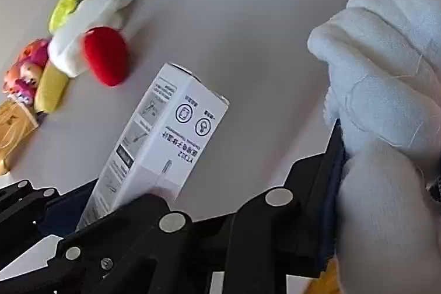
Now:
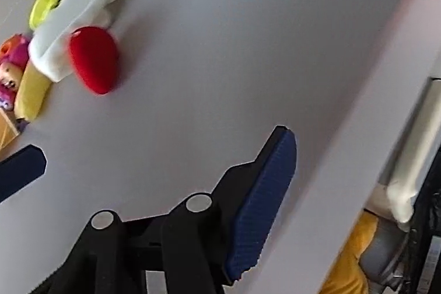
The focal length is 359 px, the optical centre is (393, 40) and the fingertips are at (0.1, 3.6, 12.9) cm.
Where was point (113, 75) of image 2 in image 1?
[123, 70]
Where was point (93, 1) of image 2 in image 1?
[106, 6]
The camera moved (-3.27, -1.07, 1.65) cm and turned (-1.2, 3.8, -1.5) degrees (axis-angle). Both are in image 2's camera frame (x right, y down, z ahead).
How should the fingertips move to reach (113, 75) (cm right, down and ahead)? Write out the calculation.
In image 1: (123, 70)
Lens distortion: too large to triangulate
Depth: about 18.5 cm
Right of the camera: about -18.7 cm
Down from the camera: about 2.3 cm
Offset = (right, down, depth) - fingertips = (-18.7, 2.3, 18.5) - (0.1, 3.6, 12.9) = (-18.8, -1.3, 5.6) cm
Between the fingers? no
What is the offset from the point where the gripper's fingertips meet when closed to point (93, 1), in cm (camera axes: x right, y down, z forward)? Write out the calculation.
In image 1: (106, 6)
Lens distortion: too large to triangulate
Depth: about 20.6 cm
Right of the camera: about -23.5 cm
Down from the camera: about -3.0 cm
Offset = (right, down, depth) - fingertips = (-23.5, -3.0, 20.6) - (0.1, 3.6, 12.9) = (-23.6, -6.6, 7.7) cm
Between the fingers? no
